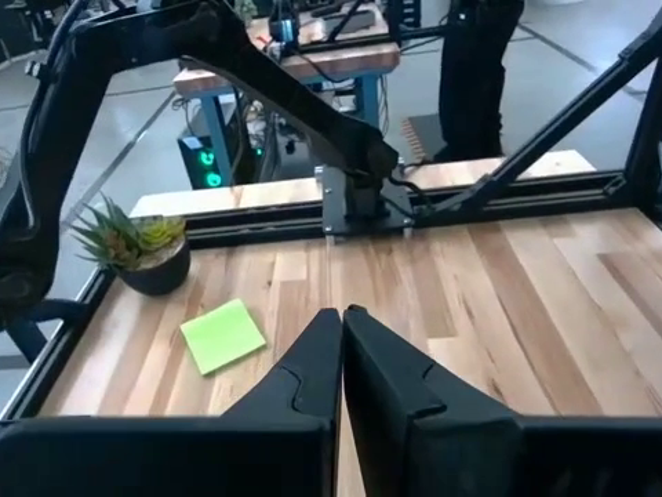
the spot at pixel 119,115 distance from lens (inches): 160.1
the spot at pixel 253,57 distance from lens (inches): 16.0
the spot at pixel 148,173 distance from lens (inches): 115.3
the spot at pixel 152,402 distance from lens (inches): 17.4
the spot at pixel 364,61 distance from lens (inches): 58.0
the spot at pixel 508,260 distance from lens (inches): 22.1
